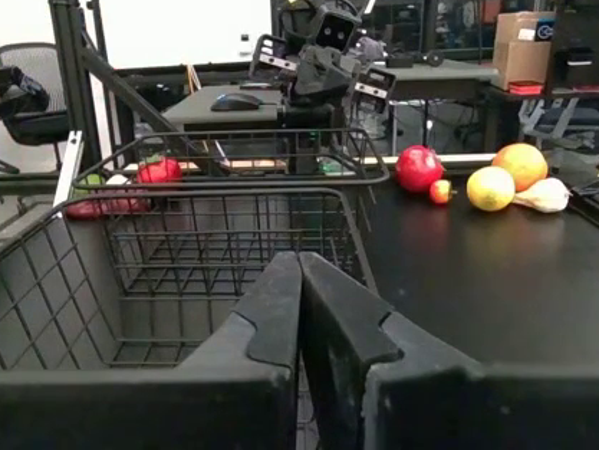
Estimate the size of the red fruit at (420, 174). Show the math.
Physical size ≈ 6.9 cm
Endpoints: (420, 145), (420, 191)
Size in the image = 191 − 145 = 46 px
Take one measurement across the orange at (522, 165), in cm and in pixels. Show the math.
Physical size ≈ 6.2 cm
Endpoints: (505, 147), (537, 180)
Size in the image = √((537 − 505)² + (180 − 147)²) = 46 px
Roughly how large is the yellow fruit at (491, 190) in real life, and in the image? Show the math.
Physical size ≈ 5.8 cm
Endpoints: (491, 167), (491, 210)
Size in the image = 210 − 167 = 43 px
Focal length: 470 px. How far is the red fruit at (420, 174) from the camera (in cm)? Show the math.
Depth = focal length × physical size ÷ size in the image = 470 × 6.9 ÷ 46 = 70.5 cm
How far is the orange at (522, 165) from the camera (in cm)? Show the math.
Depth = focal length × physical size ÷ size in the image = 470 × 6.2 ÷ 46 = 63.3 cm
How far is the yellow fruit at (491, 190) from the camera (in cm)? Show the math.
Depth = focal length × physical size ÷ size in the image = 470 × 5.8 ÷ 43 = 63.4 cm
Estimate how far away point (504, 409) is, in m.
0.035
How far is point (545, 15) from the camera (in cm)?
249.3
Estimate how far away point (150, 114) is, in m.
0.784
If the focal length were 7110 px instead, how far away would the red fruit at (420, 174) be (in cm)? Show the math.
Depth = focal length × physical size ÷ size in the image = 7110 × 6.9 ÷ 46 = 1066.5 cm
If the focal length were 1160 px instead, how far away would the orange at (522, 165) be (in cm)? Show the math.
Depth = focal length × physical size ÷ size in the image = 1160 × 6.2 ÷ 46 = 156.3 cm
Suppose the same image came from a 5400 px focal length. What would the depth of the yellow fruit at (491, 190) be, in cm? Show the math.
Depth = focal length × physical size ÷ size in the image = 5400 × 5.8 ÷ 43 = 728.4 cm
